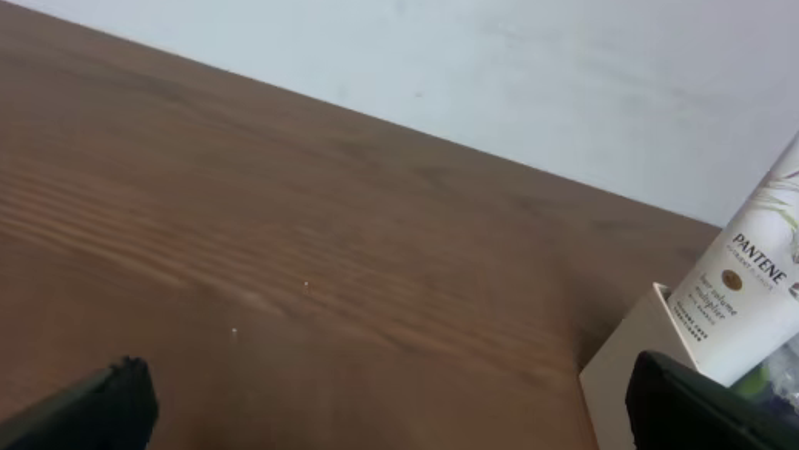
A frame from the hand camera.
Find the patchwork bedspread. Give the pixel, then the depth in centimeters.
Not in frame.
How far away along the pointing direction is the white Pantene tube from the gripper fingertips?
13.8 centimeters.
How far left/right must the TCP travel to sit in line with the container located at column 613, row 373?
Right by 14.8 centimeters.
